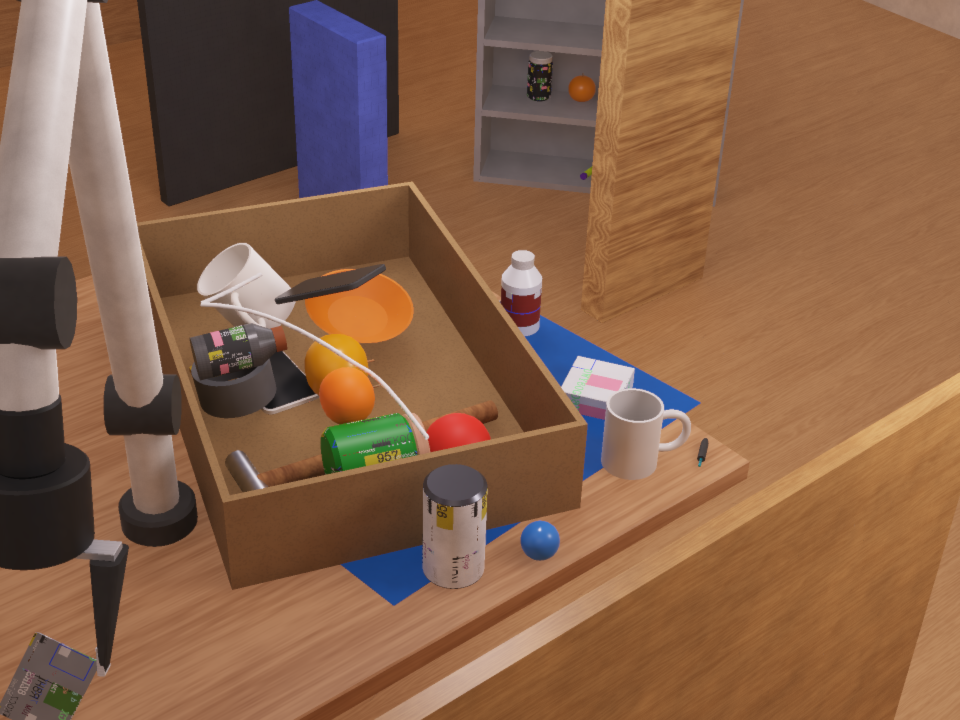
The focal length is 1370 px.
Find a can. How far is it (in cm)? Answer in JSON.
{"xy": [454, 526], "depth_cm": 139.1}
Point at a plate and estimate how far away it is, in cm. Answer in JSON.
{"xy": [364, 310], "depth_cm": 180.7}
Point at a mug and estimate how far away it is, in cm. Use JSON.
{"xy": [637, 433], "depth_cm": 156.4}
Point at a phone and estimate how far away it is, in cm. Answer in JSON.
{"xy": [330, 284], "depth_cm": 170.7}
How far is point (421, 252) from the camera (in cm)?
194.1
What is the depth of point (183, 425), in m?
1.607
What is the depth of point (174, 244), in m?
1.858
